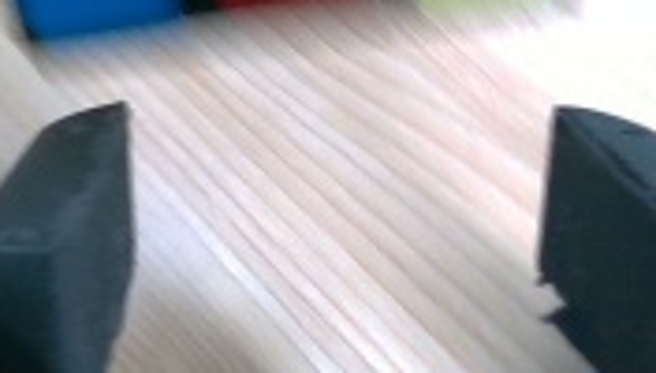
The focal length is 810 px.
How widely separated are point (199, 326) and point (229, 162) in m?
0.04

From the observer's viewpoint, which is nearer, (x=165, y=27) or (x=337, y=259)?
(x=165, y=27)

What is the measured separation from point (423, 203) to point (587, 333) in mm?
90

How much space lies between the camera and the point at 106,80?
189 mm

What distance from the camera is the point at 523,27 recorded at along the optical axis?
236mm

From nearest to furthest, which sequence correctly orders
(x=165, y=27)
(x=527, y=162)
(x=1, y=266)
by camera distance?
(x=1, y=266)
(x=165, y=27)
(x=527, y=162)

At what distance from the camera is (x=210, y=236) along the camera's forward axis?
0.17 meters

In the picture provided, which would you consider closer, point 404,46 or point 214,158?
point 214,158

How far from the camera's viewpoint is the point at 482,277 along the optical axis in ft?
0.57

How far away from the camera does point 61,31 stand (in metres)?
0.09

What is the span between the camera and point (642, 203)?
81 millimetres

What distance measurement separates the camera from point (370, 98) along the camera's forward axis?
0.20 metres

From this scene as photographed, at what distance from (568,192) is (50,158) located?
0.06 meters

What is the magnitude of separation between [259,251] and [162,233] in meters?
0.02

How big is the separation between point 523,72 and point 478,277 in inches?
2.85

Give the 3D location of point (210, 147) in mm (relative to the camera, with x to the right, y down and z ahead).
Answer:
(-27, -9, 182)

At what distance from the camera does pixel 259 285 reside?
0.532 ft

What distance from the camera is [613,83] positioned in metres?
0.23

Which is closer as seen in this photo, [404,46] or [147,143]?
[147,143]

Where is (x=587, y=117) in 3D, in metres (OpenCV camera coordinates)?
(0.031, -0.008, 0.098)

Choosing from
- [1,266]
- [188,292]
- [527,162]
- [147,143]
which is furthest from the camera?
[527,162]

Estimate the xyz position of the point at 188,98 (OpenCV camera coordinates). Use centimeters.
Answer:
(-3.3, -2.1, 19.0)

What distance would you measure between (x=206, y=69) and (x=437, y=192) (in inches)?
2.50
